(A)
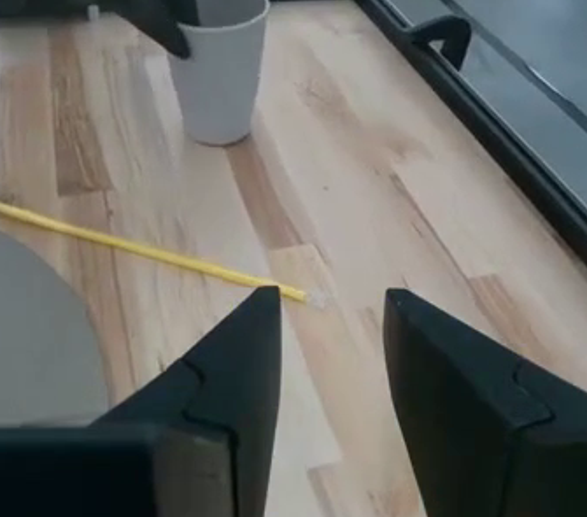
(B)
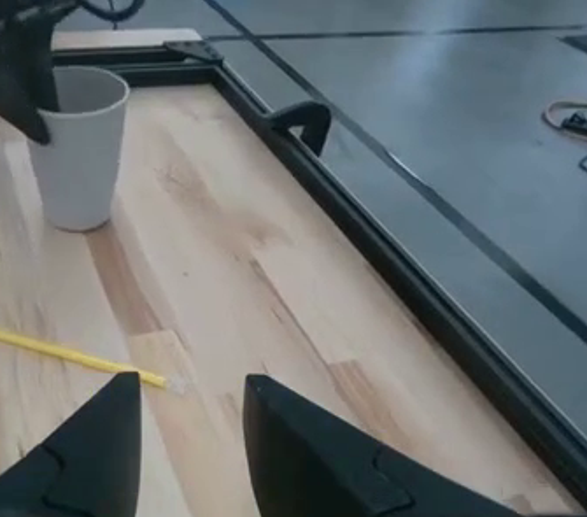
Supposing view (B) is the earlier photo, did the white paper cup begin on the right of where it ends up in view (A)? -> No.
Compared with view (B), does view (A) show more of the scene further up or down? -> Down.
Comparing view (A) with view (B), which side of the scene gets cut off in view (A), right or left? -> Right.
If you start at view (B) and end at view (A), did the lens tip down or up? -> Down.
